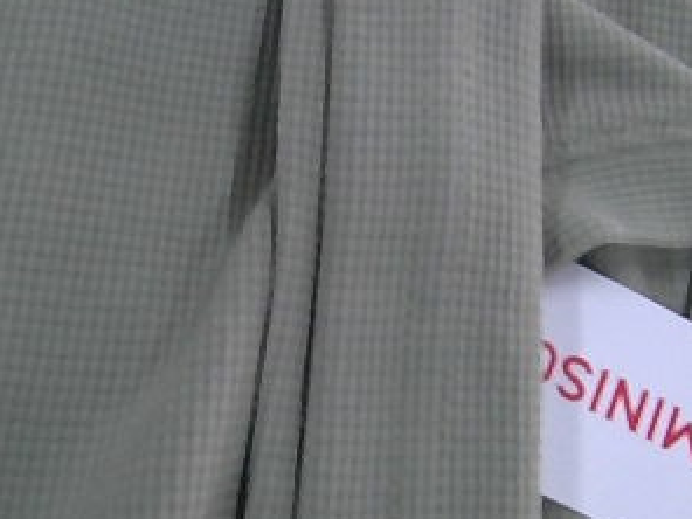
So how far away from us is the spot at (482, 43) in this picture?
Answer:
7 inches
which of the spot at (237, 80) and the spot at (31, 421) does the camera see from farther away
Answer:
the spot at (237, 80)
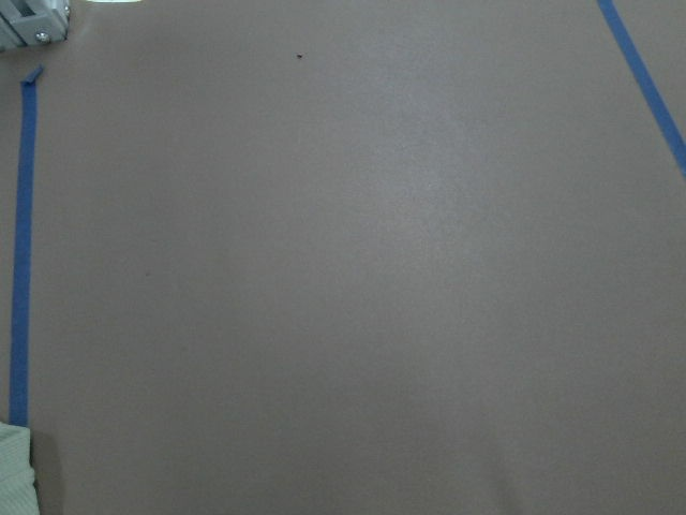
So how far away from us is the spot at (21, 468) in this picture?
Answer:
10 inches
